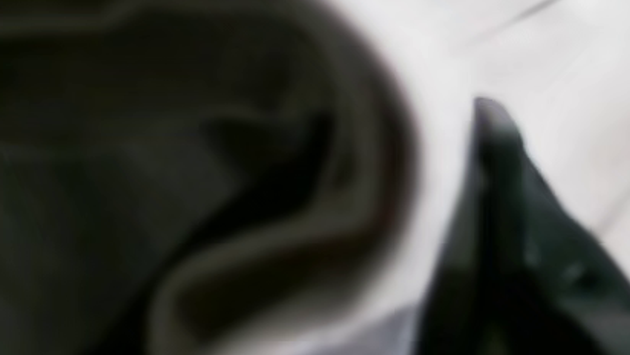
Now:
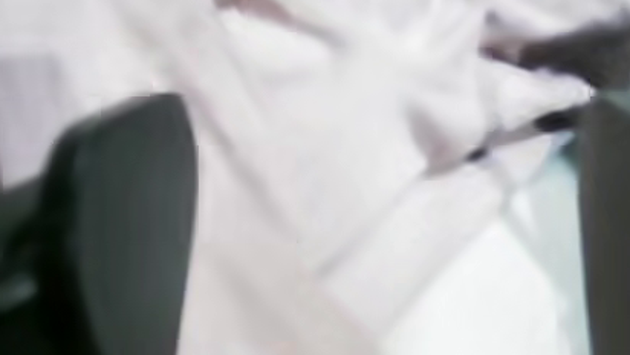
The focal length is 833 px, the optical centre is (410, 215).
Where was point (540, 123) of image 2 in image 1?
out of view
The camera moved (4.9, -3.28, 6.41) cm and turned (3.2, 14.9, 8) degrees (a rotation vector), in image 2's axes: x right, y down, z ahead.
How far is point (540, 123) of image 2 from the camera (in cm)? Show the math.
In image 1: out of view, so can't triangulate
Depth by eye ≈ 32.6 cm
